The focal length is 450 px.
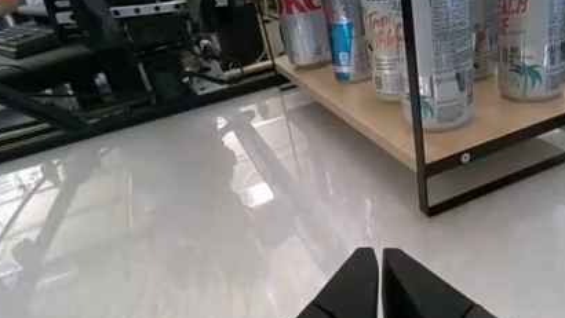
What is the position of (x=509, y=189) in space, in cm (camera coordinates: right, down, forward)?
(18.1, 2.4, 34.0)

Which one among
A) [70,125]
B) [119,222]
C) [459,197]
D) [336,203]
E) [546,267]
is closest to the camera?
[546,267]

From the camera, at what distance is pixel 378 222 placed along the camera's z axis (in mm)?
343

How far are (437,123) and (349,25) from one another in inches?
7.15

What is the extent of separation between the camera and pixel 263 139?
1.777 feet

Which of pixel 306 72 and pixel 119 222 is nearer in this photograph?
pixel 119 222

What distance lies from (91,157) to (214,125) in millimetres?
161

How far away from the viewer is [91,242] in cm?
41.4

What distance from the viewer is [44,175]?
59.3 cm

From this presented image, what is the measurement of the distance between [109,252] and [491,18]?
0.389 m

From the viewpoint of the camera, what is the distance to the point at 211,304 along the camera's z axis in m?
0.311

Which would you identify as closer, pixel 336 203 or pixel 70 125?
pixel 336 203

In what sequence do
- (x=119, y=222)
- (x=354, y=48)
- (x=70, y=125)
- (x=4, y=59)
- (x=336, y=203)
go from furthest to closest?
(x=4, y=59) → (x=70, y=125) → (x=354, y=48) → (x=119, y=222) → (x=336, y=203)

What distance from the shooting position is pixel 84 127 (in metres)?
0.680

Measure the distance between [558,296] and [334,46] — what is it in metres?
0.345

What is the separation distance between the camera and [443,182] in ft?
1.160

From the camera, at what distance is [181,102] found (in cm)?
70.2

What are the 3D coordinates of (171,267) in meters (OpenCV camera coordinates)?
(-0.085, 0.085, 0.356)

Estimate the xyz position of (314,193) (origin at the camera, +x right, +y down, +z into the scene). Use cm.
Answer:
(3.0, 3.1, 40.3)

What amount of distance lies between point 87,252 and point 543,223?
367 millimetres

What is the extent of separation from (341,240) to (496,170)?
14.6 cm

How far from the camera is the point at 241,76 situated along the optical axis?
2.461 ft

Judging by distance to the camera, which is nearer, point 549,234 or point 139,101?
point 549,234
